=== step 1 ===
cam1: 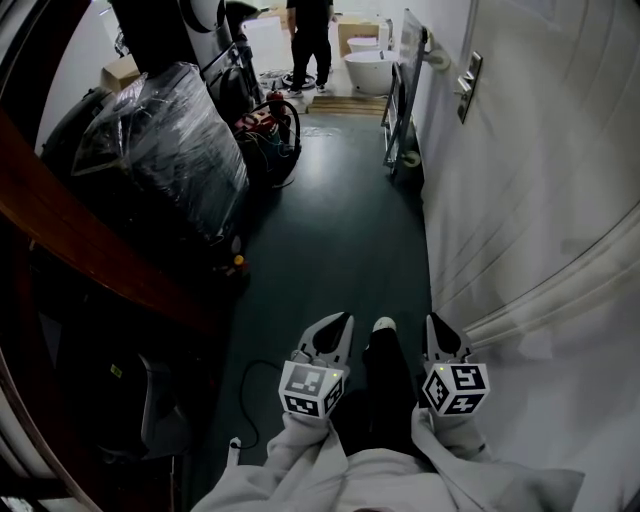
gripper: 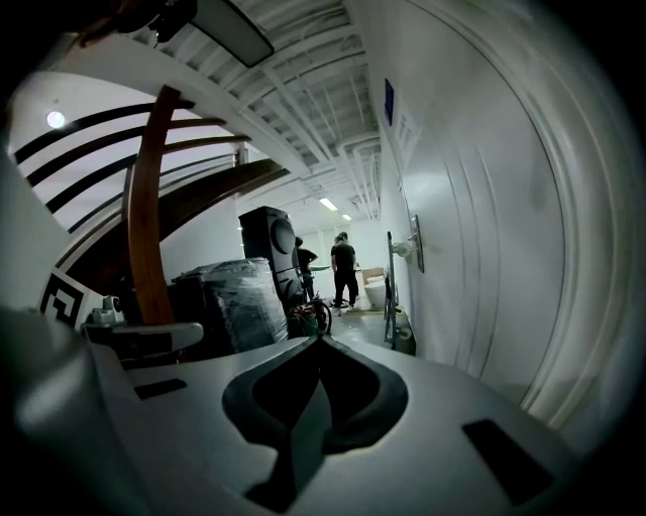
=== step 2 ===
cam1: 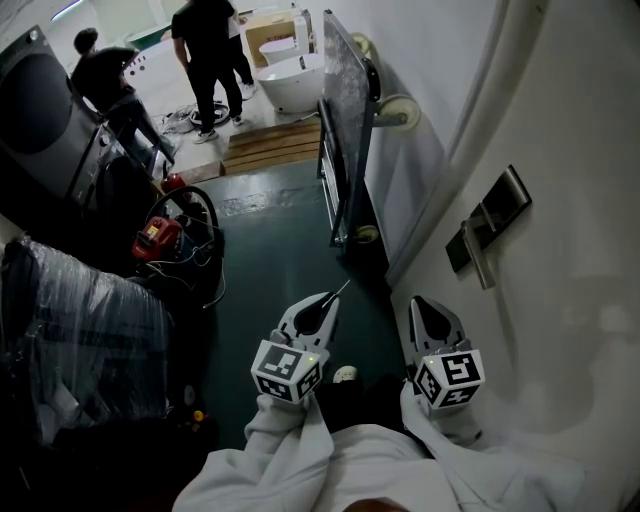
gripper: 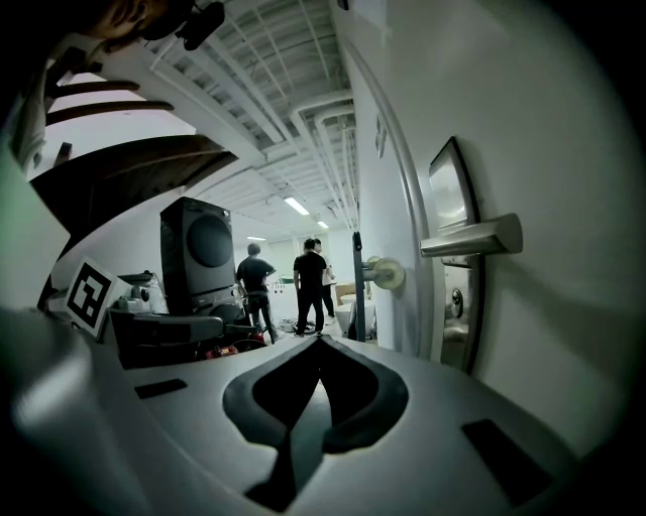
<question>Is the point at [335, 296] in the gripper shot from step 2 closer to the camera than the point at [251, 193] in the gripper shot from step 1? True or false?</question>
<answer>false</answer>
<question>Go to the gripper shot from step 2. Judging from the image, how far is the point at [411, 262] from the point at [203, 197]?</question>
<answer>322 cm</answer>
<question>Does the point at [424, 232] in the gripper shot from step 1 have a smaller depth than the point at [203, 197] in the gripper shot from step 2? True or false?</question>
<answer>true</answer>
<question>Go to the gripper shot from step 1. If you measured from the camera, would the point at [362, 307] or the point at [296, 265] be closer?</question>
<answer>the point at [296, 265]</answer>
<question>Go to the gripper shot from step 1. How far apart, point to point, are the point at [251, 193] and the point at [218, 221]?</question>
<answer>81 cm</answer>
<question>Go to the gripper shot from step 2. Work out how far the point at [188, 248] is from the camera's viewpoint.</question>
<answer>101 cm</answer>
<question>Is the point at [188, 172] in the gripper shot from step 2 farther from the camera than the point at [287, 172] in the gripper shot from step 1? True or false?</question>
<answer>false</answer>
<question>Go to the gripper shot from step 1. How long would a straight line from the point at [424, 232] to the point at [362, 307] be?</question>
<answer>264 cm</answer>
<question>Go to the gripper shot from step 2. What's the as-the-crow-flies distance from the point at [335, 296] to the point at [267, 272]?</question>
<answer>186 cm</answer>
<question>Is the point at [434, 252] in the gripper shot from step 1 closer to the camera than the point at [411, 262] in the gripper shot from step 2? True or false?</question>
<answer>false</answer>
